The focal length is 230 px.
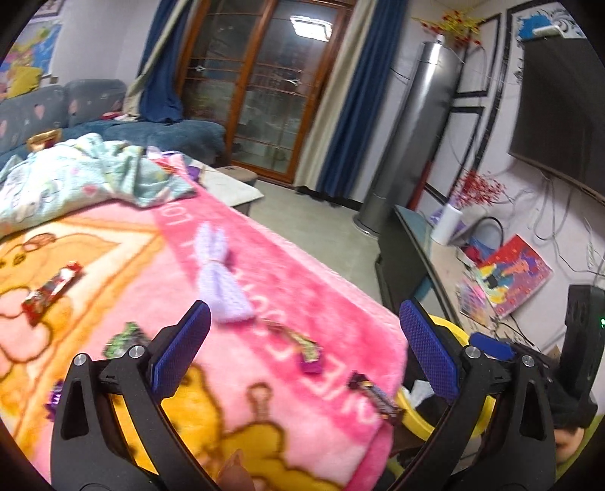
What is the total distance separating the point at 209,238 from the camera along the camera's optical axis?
290 millimetres

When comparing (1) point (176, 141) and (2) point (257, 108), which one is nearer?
(1) point (176, 141)

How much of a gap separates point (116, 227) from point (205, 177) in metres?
0.682

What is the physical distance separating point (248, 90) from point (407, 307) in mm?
2659

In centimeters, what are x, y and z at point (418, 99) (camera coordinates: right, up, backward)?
(91.2, 110.9, -142.1)

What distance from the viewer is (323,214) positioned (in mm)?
2038

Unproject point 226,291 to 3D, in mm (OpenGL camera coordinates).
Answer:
(-84, -56, -247)

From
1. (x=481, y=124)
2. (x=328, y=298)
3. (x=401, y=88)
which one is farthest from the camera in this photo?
(x=401, y=88)

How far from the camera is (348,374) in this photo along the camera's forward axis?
8.56 inches

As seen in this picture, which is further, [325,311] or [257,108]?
[257,108]

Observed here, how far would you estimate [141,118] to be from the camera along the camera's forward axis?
1649mm

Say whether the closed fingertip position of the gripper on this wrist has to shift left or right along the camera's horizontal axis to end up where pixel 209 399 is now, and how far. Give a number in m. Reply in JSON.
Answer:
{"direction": "left", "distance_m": 0.081}

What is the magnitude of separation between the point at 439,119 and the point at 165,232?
2061mm

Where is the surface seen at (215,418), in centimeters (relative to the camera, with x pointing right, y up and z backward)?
(-7.3, -14.9, -14.3)

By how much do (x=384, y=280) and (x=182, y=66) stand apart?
115.37 inches

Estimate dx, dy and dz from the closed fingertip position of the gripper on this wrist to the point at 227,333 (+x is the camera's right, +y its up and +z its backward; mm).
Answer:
(-78, -64, -94)

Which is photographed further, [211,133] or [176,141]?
[211,133]

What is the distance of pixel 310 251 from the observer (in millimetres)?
1496

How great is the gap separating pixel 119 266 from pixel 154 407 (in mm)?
285

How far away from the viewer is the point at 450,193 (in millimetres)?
1401

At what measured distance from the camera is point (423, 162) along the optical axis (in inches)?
66.88

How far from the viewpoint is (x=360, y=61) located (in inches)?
60.07

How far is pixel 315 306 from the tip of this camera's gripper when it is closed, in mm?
175

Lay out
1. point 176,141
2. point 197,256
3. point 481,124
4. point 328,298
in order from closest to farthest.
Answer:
point 197,256, point 328,298, point 481,124, point 176,141

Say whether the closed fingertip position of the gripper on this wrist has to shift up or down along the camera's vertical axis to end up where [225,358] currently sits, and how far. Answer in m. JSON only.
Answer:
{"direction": "down", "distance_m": 0.081}

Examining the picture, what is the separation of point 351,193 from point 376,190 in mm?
410

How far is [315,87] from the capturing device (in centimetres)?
195.6
